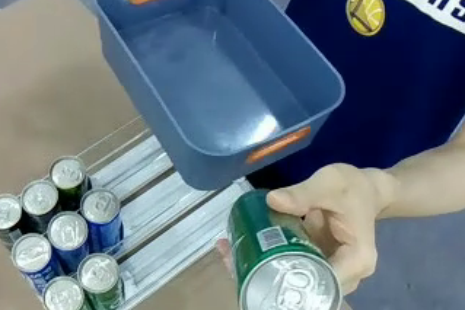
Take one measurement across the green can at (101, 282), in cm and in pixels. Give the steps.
True size ~ 5.0 cm
Endpoints: (84, 291), (119, 274)
Apparent size = sqrt((119 - 84)**2 + (291 - 274)**2) = 39 px
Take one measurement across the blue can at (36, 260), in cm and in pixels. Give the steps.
True size ~ 5.0 cm
Endpoints: (23, 272), (52, 248)
Apparent size = sqrt((52 - 23)**2 + (272 - 248)**2) = 38 px
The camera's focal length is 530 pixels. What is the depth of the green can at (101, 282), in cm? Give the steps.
Depth = focal length * true size / apparent size = 530 * 5.0 / 39 = 67.9 cm
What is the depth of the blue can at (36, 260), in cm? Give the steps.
Depth = focal length * true size / apparent size = 530 * 5.0 / 38 = 69.7 cm
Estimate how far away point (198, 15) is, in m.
0.706
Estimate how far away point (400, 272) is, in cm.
173.1
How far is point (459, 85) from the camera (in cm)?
66.3
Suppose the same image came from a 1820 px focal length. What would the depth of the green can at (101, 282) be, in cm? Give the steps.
Depth = focal length * true size / apparent size = 1820 * 5.0 / 39 = 233.3 cm
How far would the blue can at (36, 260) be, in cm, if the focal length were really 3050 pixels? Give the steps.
Depth = focal length * true size / apparent size = 3050 * 5.0 / 38 = 401.3 cm
